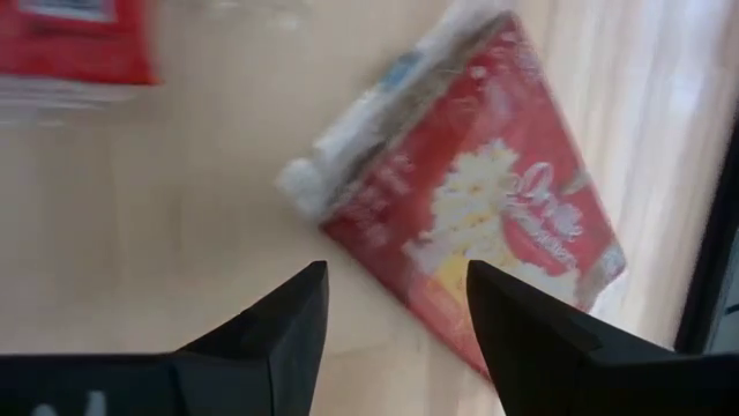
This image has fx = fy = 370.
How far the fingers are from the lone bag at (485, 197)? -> 0.054 m.
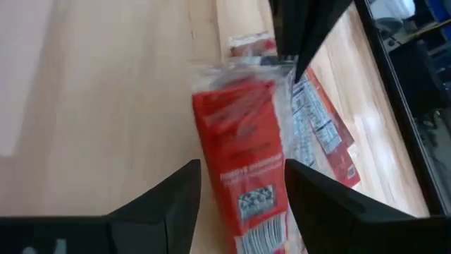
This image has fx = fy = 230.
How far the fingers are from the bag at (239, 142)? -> 0.015 m.
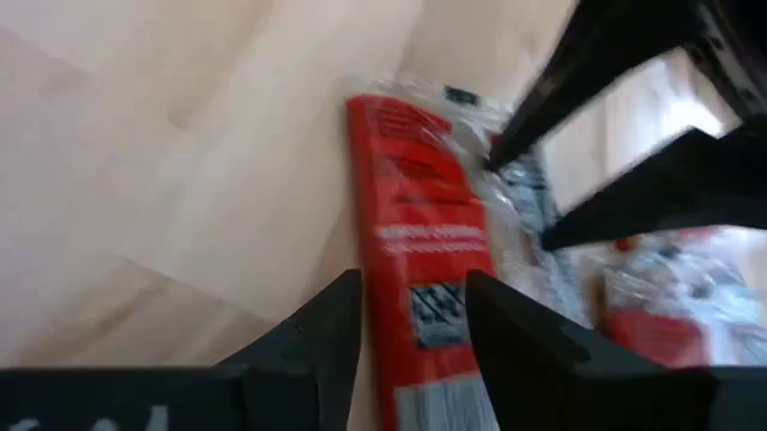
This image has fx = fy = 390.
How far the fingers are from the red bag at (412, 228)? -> 0.016 m.
